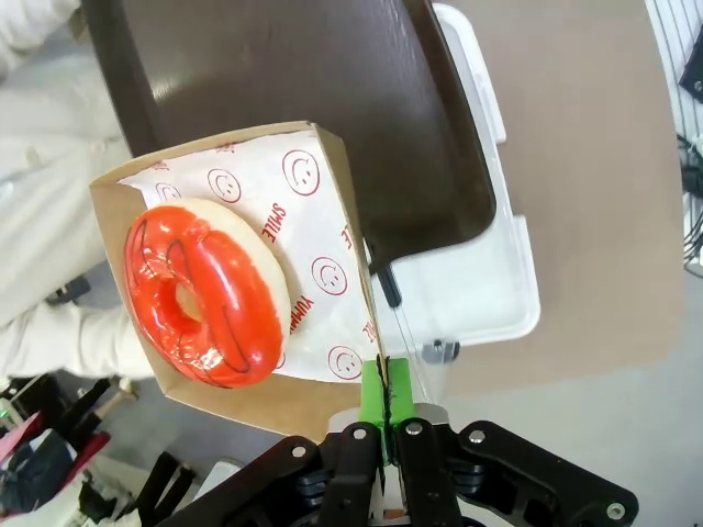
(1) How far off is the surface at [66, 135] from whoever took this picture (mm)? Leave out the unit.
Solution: 480
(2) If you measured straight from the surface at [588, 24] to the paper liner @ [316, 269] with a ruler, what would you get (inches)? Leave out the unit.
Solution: 18.2
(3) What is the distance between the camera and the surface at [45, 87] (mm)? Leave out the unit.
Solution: 447
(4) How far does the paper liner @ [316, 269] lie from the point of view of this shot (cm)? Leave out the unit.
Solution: 15.7
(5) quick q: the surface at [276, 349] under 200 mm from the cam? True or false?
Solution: True
